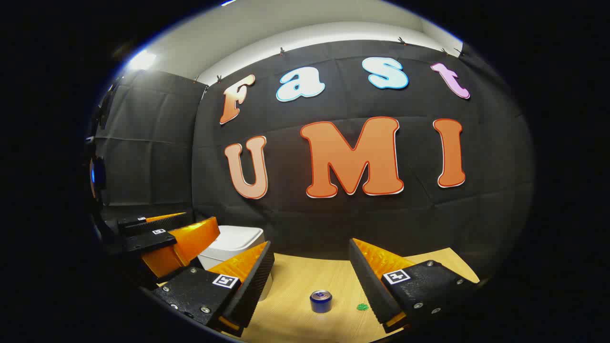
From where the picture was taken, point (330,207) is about 56.8 centimetres away.
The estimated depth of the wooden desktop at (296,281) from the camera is 48.9 centimetres.
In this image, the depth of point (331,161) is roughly 53.7 centimetres.
